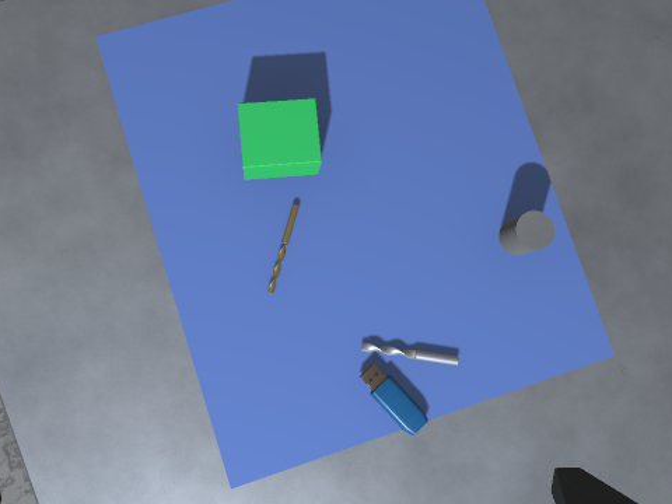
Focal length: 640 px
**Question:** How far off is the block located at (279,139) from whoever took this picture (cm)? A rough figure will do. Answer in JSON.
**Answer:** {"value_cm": 39}

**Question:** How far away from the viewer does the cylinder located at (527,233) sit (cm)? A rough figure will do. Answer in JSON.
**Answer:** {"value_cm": 40}

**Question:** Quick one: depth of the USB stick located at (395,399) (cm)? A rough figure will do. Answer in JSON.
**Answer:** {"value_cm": 40}

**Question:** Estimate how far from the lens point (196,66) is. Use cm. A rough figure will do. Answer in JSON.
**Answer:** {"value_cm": 42}

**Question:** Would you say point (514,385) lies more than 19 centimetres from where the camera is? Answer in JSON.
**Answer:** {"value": true}

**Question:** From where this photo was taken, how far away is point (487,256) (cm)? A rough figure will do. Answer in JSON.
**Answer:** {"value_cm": 43}

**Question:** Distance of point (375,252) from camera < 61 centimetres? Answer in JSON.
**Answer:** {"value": true}

